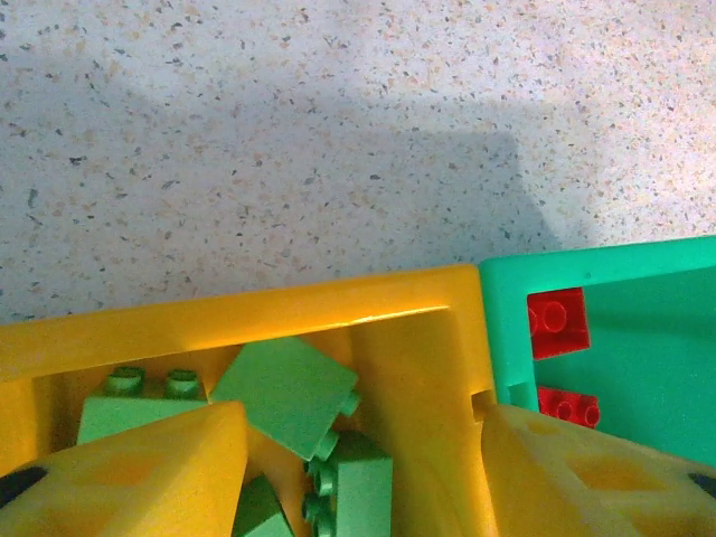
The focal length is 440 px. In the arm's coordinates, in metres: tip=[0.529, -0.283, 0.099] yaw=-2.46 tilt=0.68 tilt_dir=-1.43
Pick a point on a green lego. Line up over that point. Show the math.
Green lego: pixel (292, 388)
Where the gripper would land: (301, 387)
Offset right in the picture ≈ -0.003 m
Offset up in the picture ≈ 0.000 m
Picture right, in the arm's axes = (cos(yaw), sin(yaw)) = (cos(-2.46), sin(-2.46)) = (-0.777, -0.630)
Picture up, in the arm's axes = (-sin(yaw), cos(yaw)) = (0.630, -0.777)
Move = offset right × picture right + offset up × picture up = -0.003 × (-0.777, -0.630) + 0.000 × (0.630, -0.777) = (0.002, 0.002) m
New position = tip + move = (0.529, -0.283) + (0.002, 0.002) = (0.531, -0.281) m
Length of the move = √(0.002² + 0.002²) = 0.003 m
Lined up to begin with (within 0.02 m)? 0.003 < 0.02, so yes
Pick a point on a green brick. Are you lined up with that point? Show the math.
Green brick: pixel (349, 503)
Where the gripper would land: (301, 387)
Offset right in the picture ≈ 0.014 m
Offset up in the picture ≈ -0.036 m
Picture right, in the arm's axes = (cos(yaw), sin(yaw)) = (cos(-2.46), sin(-2.46)) = (-0.777, -0.630)
Picture up, in the arm's axes = (-sin(yaw), cos(yaw)) = (0.630, -0.777)
Move = offset right × picture right + offset up × picture up = 0.014 × (-0.777, -0.630) + (-0.036) × (0.630, -0.777) = (-0.034, 0.019) m
New position = tip + move = (0.529, -0.283) + (-0.034, 0.019) = (0.495, -0.264) m
Length of the move = √((-0.034)² + 0.019²) = 0.039 m
Lined up (within 0.02 m)? 0.039 ≥ 0.02, so no
